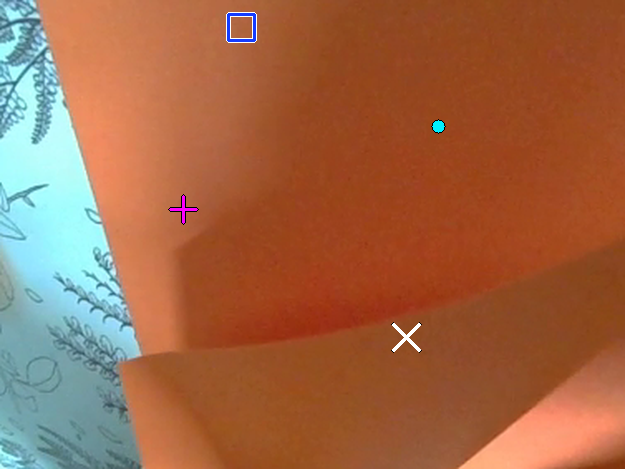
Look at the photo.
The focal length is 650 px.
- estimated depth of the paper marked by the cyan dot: 6.2 cm
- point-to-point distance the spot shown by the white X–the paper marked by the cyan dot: 2.5 cm
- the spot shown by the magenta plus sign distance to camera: 8.9 cm
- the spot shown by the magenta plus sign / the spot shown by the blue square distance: 2.8 cm
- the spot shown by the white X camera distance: 7.4 cm
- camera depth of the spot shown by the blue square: 7.0 cm
